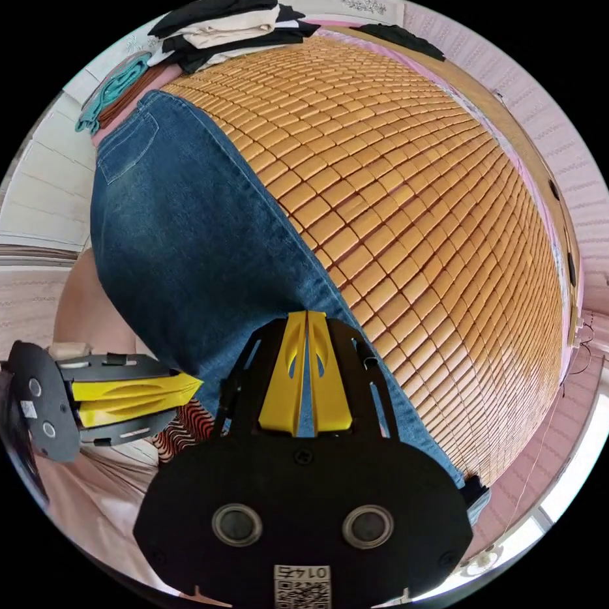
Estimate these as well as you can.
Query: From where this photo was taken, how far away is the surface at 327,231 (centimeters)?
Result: 21.3 cm
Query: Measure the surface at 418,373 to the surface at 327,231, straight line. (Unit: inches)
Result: 8.9 in
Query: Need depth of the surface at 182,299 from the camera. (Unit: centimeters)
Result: 19.3 cm
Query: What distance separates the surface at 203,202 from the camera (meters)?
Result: 0.188 m
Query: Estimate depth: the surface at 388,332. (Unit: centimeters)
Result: 21.7 cm
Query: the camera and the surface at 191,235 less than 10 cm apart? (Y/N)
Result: N
